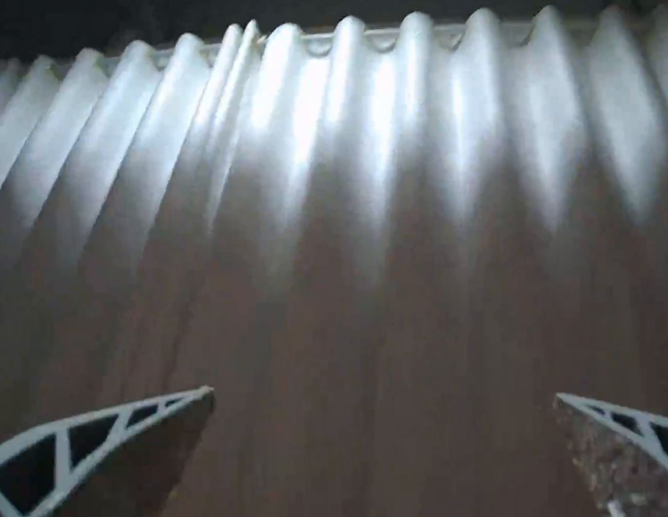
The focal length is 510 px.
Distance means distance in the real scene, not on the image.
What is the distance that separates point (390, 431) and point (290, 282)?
426mm

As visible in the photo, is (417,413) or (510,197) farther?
(510,197)

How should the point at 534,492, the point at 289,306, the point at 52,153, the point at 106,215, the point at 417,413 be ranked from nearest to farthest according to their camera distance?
1. the point at 534,492
2. the point at 417,413
3. the point at 289,306
4. the point at 106,215
5. the point at 52,153

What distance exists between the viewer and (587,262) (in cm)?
109.8

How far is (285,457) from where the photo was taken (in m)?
1.01

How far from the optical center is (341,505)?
952mm

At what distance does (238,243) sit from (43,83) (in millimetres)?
1215

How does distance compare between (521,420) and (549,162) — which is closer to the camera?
(521,420)

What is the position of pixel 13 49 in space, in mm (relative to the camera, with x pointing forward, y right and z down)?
(2478, -1679, -1079)

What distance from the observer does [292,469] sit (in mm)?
999

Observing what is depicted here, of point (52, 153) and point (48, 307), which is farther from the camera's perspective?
point (52, 153)

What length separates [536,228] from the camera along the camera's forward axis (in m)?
1.18

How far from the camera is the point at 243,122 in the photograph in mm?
1539

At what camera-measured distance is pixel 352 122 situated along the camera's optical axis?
58.69 inches

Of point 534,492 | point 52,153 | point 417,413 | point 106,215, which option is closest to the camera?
point 534,492

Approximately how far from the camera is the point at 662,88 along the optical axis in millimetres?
1334

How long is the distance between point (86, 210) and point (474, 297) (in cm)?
110.2

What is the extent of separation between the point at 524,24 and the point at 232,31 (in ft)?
3.35

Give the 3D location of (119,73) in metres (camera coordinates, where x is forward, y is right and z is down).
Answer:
(1.783, -0.775, -0.662)

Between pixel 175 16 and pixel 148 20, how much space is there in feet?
0.60

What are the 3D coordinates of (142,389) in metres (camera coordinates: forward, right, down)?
(1.105, -0.423, 0.286)

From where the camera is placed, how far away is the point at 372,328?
115.2cm

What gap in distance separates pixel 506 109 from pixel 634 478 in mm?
1460
